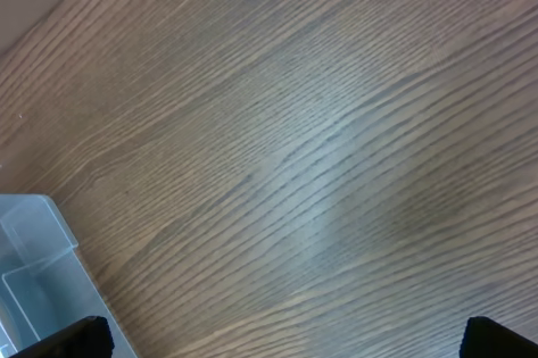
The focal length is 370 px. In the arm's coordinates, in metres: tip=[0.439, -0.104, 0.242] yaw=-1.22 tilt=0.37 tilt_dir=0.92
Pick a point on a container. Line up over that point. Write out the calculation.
Container: pixel (0, 243)
Where the gripper would land: (337, 209)
Error right in the picture: about -0.316 m
Error up in the picture: about -0.038 m
Picture right, in the arm's axes = (cos(yaw), sin(yaw)) = (cos(-1.22), sin(-1.22)) = (0.344, -0.939)
Picture up, in the arm's axes = (-sin(yaw), cos(yaw)) = (0.939, 0.344)
Move = error right * picture right + error up * picture up = -0.316 * (0.344, -0.939) + (-0.038) * (0.939, 0.344) = (-0.144, 0.284) m
New position = tip + move = (0.439, -0.104) + (-0.144, 0.284) = (0.295, 0.180) m
Distance to move = sqrt((-0.144)^2 + 0.284^2) = 0.318 m
Lined up already (within 0.02 m)? 0.318 >= 0.02, so no
